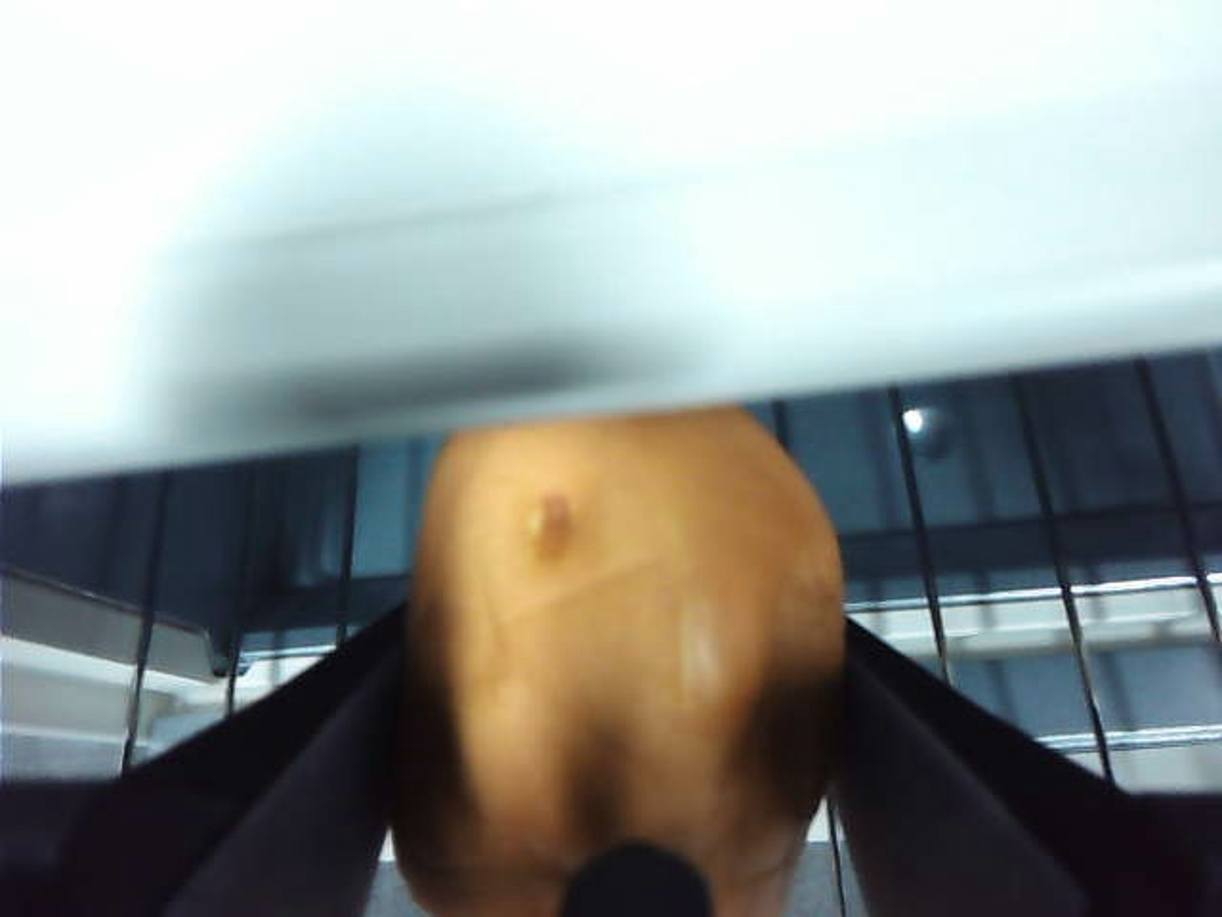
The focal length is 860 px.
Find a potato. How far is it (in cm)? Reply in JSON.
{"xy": [625, 610], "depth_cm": 9.5}
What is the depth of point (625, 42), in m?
0.058
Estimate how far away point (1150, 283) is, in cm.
6.6
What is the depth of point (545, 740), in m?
0.094
